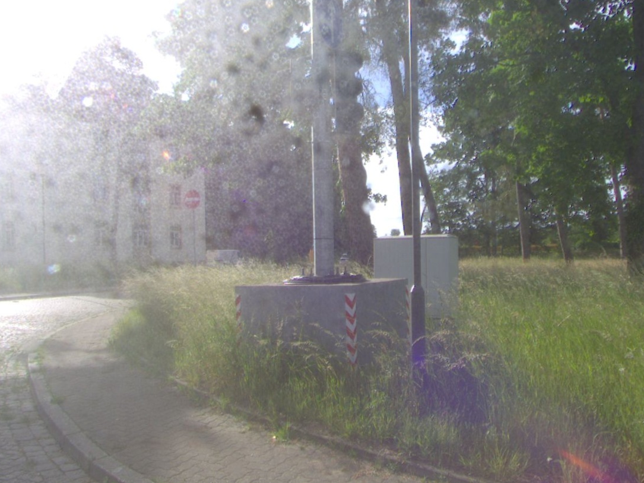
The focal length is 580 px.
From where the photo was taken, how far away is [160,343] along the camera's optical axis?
8.11 m

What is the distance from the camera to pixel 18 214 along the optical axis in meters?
43.7

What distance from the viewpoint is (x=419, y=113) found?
4511 mm

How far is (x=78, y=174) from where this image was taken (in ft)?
143

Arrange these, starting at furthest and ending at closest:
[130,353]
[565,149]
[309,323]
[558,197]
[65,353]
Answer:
[558,197]
[565,149]
[65,353]
[130,353]
[309,323]

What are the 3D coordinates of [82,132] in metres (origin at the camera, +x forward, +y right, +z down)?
(43.90, -17.91, -7.81)

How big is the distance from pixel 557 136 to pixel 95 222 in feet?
122

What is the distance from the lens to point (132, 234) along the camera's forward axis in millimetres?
48013

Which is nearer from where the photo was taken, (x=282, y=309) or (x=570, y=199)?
(x=282, y=309)

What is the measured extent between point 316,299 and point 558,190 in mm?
13826

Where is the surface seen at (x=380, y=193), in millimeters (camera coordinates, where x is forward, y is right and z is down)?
(23983, 2403, -1885)

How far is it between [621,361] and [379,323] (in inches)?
86.0

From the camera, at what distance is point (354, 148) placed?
12.9m

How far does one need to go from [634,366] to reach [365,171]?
348 inches

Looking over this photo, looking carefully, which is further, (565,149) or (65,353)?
(565,149)

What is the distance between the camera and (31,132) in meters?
43.1

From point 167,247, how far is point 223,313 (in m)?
47.7

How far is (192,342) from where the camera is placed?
264 inches

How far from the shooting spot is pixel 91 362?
829 cm

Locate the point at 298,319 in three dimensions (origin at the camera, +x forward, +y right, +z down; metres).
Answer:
(5.66, -0.23, 0.74)

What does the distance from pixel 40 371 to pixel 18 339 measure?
440 cm

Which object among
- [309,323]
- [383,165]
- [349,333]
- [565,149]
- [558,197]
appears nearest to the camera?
[349,333]
